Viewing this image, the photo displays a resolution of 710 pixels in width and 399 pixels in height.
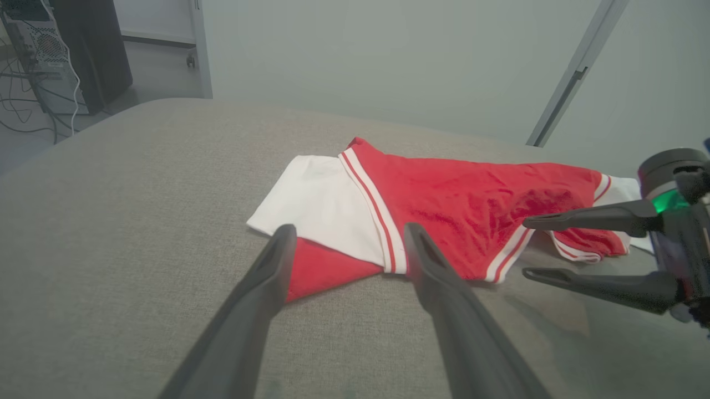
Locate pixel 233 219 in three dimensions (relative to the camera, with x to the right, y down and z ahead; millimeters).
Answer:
(-102, 22, 233)

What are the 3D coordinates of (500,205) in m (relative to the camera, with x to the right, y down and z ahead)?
(0.134, 0.012, 0.251)

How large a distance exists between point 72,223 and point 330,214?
0.208m

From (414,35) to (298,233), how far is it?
65.2cm

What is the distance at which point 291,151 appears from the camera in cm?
33.1

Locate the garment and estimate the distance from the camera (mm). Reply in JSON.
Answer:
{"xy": [444, 193], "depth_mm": 273}

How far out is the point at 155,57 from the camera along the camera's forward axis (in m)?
1.801

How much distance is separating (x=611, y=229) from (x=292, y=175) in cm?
26.1

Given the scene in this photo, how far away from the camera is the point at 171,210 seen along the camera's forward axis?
231mm

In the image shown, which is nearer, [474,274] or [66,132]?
[474,274]

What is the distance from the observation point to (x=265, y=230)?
0.222 m

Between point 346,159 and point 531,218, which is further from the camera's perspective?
point 346,159

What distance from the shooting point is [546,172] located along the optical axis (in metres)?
0.300

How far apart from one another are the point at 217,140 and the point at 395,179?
22.0 cm

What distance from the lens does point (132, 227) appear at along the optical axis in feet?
0.704

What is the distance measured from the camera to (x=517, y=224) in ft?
0.825

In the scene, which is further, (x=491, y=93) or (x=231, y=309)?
(x=491, y=93)

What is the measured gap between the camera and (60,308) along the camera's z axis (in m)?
0.166
